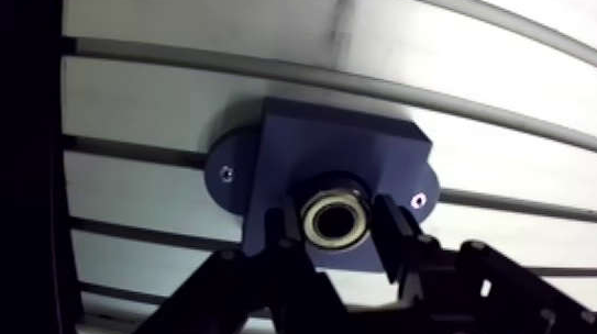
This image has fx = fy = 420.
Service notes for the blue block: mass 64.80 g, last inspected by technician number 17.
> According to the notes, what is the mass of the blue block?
64.80 g
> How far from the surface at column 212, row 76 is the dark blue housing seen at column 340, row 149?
66 mm
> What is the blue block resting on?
A pale slotted metal surface.
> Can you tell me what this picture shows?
A black gripper reaches down to a round ring at a dark blue block mounted on a pale metal surface with long parallel slots.
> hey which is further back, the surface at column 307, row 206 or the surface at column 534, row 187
The surface at column 534, row 187
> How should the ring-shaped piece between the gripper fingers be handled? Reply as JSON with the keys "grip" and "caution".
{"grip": "close the fingers gently and evenly on opposite sides of its outer rim", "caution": "keep it level and avoid scraping it against the part around it"}
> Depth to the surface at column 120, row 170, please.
201 mm
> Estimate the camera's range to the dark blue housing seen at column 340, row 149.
179 mm
